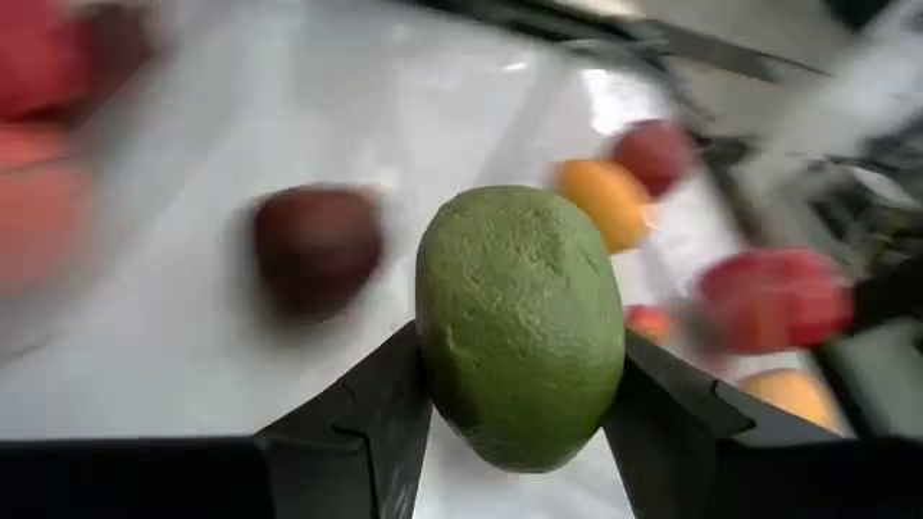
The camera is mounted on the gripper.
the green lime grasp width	3.7 cm.
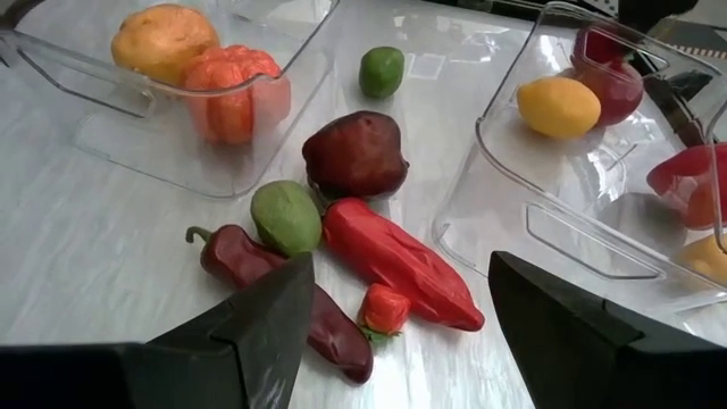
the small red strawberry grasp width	2.8 cm.
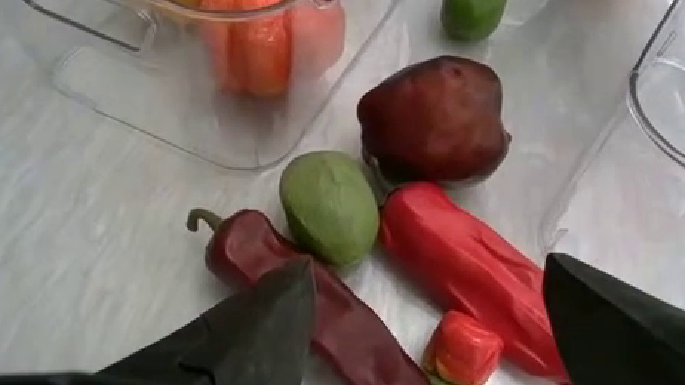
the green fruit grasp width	4.1 cm.
